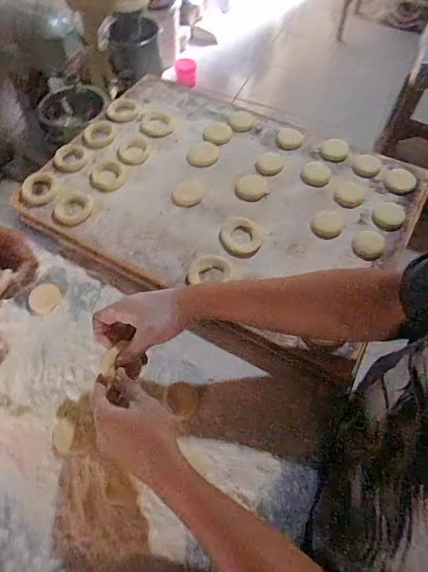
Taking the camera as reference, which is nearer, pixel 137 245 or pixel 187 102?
pixel 137 245

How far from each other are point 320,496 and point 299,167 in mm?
519

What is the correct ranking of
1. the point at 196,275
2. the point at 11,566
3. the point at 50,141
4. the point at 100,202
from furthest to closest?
the point at 50,141 → the point at 100,202 → the point at 196,275 → the point at 11,566

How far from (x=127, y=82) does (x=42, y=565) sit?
2.153m

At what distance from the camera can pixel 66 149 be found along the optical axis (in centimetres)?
76.5

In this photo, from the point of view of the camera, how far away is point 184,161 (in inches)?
29.96

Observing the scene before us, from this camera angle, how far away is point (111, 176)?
73.6 cm

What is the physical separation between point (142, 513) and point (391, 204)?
59.6 cm

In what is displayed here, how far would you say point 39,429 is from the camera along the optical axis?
21.11 inches

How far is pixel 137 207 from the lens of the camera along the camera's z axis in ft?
2.315

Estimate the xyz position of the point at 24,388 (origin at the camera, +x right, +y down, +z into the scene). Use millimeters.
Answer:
(-257, 138, 566)

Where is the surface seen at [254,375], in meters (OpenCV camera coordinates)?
(0.056, 0.123, 0.592)

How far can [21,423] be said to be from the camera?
21.21 inches

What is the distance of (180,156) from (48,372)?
1.448ft

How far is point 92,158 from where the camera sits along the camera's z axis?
75.5 cm

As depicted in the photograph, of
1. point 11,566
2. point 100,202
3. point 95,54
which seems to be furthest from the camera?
point 95,54

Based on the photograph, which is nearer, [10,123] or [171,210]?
[171,210]

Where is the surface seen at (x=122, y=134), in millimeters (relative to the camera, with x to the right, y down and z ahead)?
(-175, -289, 784)

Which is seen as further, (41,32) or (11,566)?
(41,32)

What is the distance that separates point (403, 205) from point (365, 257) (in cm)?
13.4

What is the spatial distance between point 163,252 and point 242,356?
0.670 feet

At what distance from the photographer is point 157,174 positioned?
2.432 ft

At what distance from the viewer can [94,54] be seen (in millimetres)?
1906
